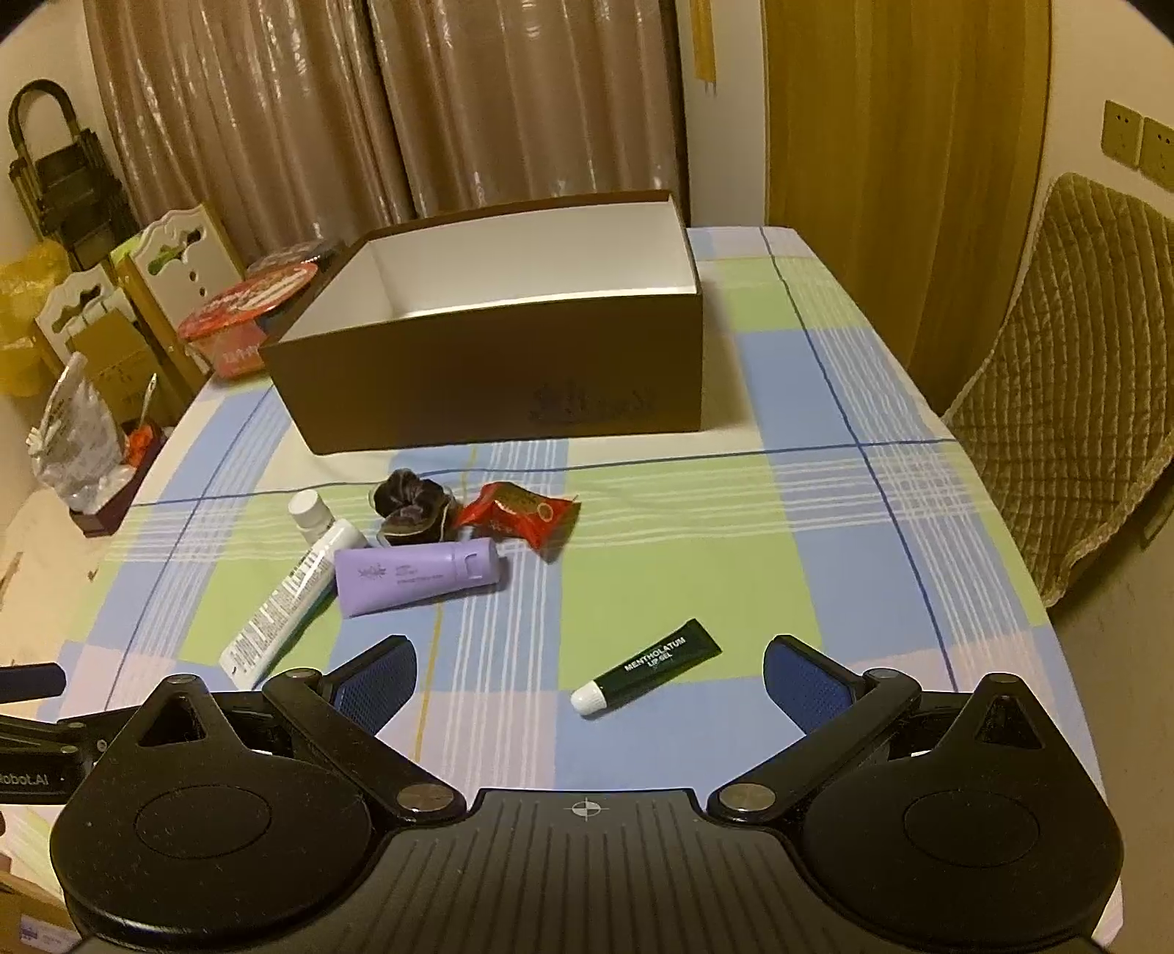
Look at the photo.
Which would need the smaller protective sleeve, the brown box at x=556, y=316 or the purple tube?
The purple tube.
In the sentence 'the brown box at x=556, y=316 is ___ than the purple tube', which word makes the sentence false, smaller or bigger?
Smaller.
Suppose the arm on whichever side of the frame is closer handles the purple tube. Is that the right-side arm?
No.
